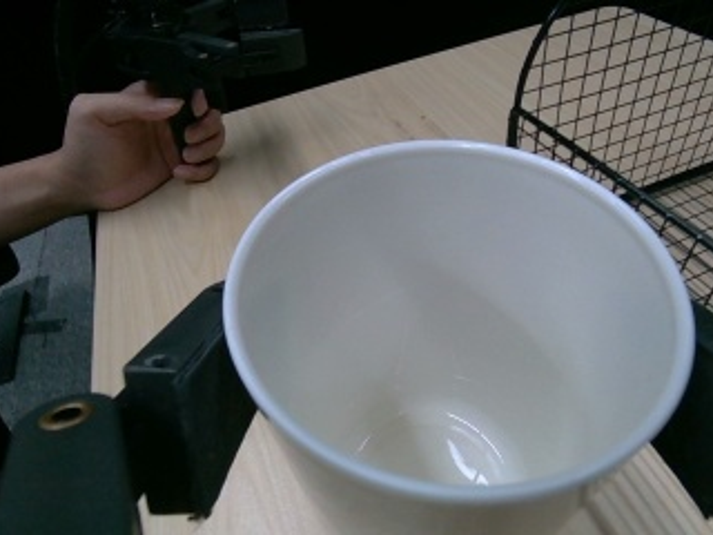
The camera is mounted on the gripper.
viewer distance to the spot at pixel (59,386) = 113.0 centimeters.
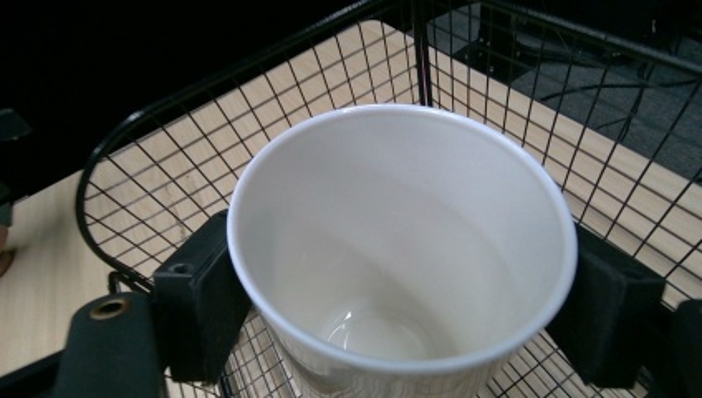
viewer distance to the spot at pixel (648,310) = 6.3 centimeters.
